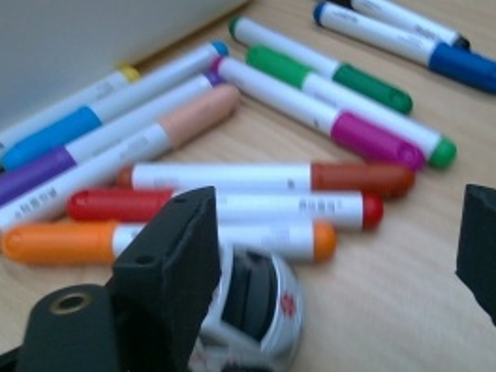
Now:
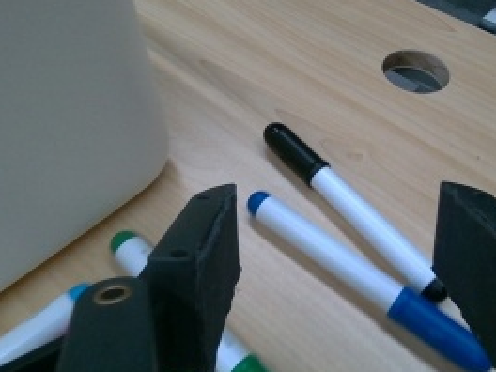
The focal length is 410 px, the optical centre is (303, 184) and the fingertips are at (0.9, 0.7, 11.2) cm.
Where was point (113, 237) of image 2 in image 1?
[229, 24]
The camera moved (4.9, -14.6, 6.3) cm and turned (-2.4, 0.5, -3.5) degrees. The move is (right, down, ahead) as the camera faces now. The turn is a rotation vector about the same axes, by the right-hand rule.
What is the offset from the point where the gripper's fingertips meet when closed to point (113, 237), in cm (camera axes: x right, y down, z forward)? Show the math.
Same point in image 1: (229, 24)
Lens distortion: small
Without the rotation = (229, 24) rotated by (2.4, -0.5, 3.5) degrees = (235, -1)
Disparity in y = -1 - 237 = -238 px
Pixels from centre = -1 - 184 = -185 px
Depth = (focal length · move down - pixels from centre · move ahead) / disparity = (410 · (-14.6) - (-185) · 6.3) / (-238) = (-5986 - (-1165.5)) / (-238) = -4820.5 / (-238) = 20.3 cm
Right of the camera = (x - centre x) · depth / focal length = (113 - 303) · 20.3 / 410 = -9.4 cm
Down from the camera = (y - centre y) · depth / focal length = (237 - 184) · 20.3 / 410 = 2.6 cm
From the fingertips = (right, down, depth) - fingertips = (-9.4, 2.6, 20.3) - (0.9, 0.7, 11.2) = (-10.3, 1.9, 9.1) cm
Between the fingers? no
